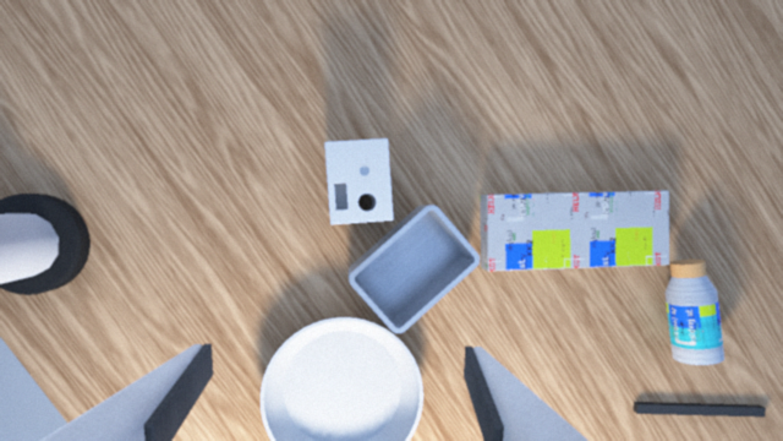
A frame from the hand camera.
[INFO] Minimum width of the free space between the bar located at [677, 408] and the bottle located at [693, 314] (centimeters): 5 cm
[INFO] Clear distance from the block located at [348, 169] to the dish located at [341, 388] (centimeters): 9 cm
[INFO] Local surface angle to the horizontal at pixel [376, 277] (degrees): 0°
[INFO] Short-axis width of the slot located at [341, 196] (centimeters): 1 cm
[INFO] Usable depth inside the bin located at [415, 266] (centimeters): 5 cm
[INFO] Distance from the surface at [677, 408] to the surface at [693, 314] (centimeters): 11 cm
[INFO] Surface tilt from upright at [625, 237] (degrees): 90°
